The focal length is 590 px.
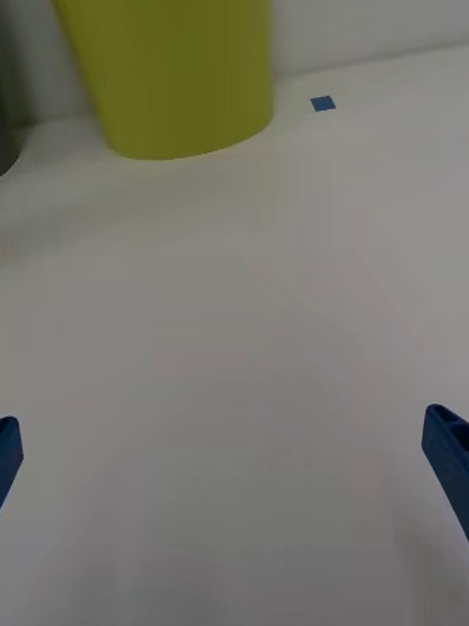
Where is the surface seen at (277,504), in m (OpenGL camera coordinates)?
(0.015, -0.066, -0.212)

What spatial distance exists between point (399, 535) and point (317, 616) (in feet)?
0.122

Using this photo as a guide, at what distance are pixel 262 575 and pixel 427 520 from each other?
0.057 m

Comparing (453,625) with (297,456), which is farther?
(297,456)

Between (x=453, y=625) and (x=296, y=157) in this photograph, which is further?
(x=296, y=157)

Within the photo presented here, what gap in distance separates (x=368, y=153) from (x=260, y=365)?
0.753 ft

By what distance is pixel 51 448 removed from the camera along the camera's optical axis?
0.248 meters

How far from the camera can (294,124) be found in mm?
496

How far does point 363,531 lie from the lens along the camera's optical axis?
0.654 ft

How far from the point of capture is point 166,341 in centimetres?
29.2

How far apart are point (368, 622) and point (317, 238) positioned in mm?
214

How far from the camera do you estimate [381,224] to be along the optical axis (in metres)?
0.346

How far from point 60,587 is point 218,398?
9.3 centimetres

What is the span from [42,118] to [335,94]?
0.318 metres

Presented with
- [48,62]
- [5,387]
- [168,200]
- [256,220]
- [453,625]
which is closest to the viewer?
[453,625]

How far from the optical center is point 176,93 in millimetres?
438

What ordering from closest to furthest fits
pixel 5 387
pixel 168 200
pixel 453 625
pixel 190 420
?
1. pixel 453 625
2. pixel 190 420
3. pixel 5 387
4. pixel 168 200

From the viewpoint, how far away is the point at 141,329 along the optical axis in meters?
0.301

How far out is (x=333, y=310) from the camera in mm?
291

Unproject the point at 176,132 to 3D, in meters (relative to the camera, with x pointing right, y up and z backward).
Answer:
(-0.046, 0.145, -0.459)

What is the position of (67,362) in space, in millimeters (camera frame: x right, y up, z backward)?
(-82, -24, -290)

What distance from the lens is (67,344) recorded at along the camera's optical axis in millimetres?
302

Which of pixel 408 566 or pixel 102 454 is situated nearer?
pixel 408 566
